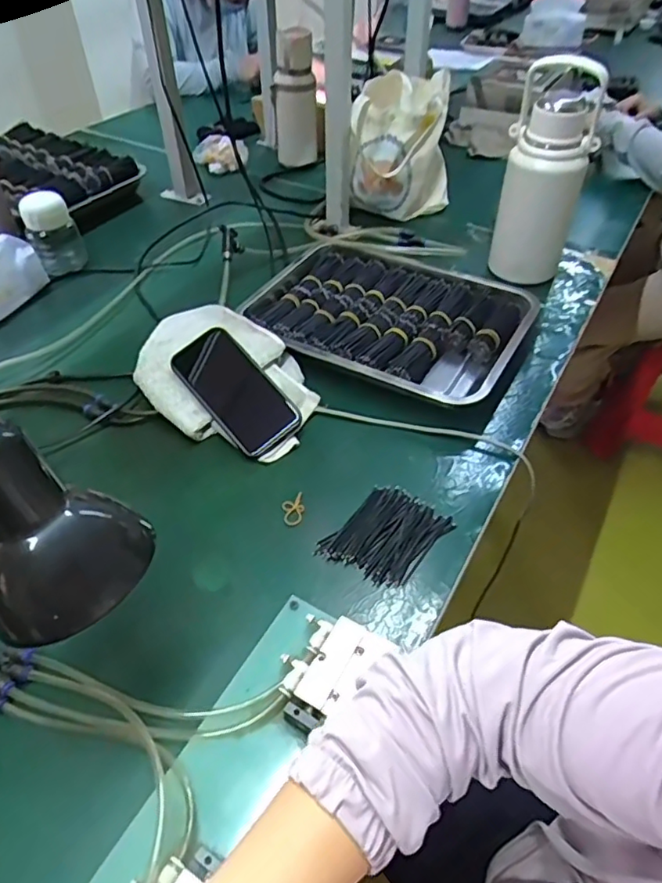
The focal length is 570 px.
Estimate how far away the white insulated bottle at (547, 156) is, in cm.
78.3
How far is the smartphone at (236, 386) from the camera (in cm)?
65.9
